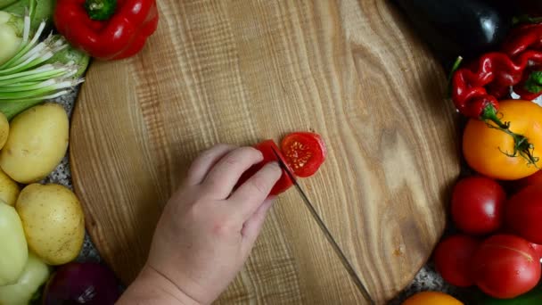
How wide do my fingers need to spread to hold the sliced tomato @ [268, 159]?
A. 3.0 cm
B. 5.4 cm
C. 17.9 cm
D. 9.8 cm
B

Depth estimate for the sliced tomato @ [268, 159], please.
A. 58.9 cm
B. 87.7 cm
B

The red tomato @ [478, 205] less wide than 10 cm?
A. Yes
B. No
A

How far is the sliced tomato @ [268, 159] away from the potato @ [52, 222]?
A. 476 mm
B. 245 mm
B

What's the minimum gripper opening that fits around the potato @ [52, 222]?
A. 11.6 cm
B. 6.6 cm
B

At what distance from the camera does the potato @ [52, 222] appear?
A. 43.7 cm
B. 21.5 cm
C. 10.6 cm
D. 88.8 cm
D

